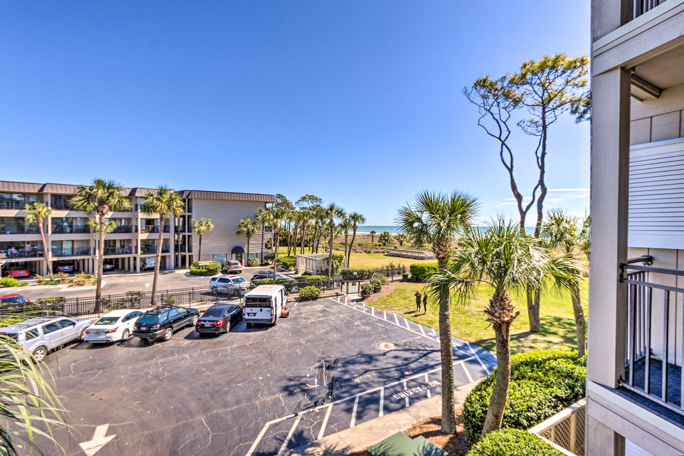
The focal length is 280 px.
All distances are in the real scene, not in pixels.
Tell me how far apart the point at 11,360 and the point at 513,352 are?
14816 millimetres

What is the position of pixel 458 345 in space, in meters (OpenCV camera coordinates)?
(5.37, 5.42, 12.85)

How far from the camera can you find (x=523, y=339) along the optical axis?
44.3 feet

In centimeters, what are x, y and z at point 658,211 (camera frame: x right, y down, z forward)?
(526, -27, 464)

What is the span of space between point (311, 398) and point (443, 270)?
19.8ft

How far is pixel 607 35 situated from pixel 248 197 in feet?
129

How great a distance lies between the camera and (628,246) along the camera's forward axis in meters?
4.93

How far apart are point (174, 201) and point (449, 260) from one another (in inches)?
905

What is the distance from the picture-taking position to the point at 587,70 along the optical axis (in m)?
14.8

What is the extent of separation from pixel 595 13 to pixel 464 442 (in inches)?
337

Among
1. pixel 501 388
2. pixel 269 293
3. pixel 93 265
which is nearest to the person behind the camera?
pixel 501 388

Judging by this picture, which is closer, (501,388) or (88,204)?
(501,388)

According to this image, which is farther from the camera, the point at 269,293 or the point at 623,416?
the point at 269,293

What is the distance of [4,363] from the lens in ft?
10.5

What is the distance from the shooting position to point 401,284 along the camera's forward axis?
27281mm

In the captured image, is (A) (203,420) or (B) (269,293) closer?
(A) (203,420)

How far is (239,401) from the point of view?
849cm

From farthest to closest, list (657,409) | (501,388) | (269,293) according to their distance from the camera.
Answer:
(269,293) > (501,388) > (657,409)

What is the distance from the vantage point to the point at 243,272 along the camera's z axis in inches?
1355

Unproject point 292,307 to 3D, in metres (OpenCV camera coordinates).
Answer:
(-3.39, 5.44, 19.00)

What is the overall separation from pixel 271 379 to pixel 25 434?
19.1ft

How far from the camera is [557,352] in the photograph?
875cm

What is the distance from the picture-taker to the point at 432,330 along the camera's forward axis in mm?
14828
